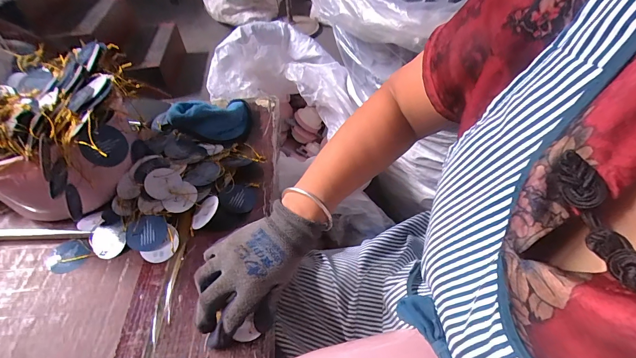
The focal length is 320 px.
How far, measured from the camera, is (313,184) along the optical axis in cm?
36.2

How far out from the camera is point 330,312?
0.442 m

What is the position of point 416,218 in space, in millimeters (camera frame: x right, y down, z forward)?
(153, 62, 505)

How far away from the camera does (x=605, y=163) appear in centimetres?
15.5

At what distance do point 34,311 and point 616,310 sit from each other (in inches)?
21.37

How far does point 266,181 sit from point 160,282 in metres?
0.203

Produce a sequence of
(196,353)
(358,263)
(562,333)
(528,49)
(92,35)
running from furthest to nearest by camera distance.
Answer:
(92,35) > (358,263) > (196,353) > (528,49) > (562,333)

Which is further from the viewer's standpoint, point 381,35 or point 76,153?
point 381,35

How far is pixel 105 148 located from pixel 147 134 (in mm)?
196

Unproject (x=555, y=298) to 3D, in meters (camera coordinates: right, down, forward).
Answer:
(0.108, 0.055, 0.147)

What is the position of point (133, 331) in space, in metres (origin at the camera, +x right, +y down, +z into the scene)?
(-0.211, 0.174, 0.369)

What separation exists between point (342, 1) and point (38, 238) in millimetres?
558

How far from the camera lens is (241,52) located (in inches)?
29.27

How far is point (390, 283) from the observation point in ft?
1.483

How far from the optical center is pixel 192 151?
0.537 metres

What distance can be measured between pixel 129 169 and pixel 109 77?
0.465 feet

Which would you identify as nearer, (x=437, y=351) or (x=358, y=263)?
(x=437, y=351)

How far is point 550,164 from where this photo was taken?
0.166m

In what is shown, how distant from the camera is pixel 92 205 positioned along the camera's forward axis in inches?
18.97

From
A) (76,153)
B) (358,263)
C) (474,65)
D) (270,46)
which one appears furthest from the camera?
(270,46)

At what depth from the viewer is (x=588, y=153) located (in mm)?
156

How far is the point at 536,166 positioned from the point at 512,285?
0.064 metres
